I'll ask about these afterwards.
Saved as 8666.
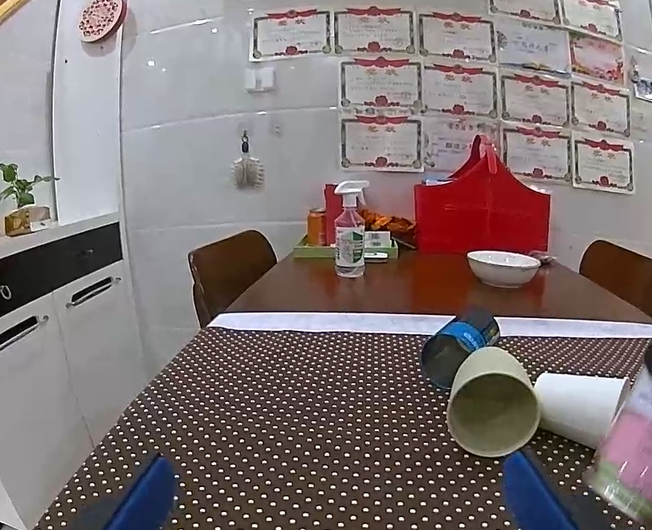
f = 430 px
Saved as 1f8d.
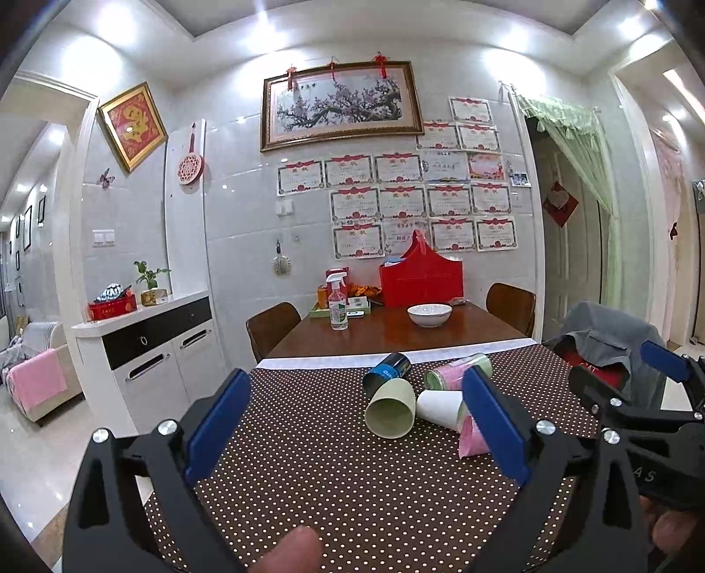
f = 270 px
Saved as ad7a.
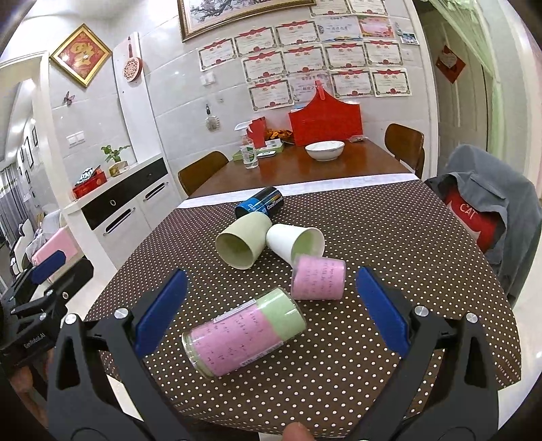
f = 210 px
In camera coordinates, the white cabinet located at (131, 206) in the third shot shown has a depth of one thousand two hundred one millimetres.
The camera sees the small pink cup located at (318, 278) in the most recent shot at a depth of two hundred fifty-three millimetres.
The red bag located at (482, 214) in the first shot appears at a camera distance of one thousand two hundred seven millimetres.
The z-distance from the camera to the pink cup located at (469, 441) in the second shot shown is three hundred nineteen millimetres.
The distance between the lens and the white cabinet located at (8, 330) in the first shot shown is nine hundred nineteen millimetres.
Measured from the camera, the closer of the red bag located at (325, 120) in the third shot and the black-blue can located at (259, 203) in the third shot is the black-blue can.
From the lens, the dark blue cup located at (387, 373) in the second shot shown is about five hundred twenty-three millimetres away.
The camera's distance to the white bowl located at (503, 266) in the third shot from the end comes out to eight hundred forty-nine millimetres.
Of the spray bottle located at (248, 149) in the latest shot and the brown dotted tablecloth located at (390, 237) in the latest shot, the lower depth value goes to the brown dotted tablecloth.
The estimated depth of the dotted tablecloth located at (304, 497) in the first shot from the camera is two hundred eighty-seven millimetres.
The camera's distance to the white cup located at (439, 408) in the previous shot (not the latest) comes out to three hundred ninety-seven millimetres.
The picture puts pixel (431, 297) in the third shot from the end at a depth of seven hundred ninety-six millimetres.
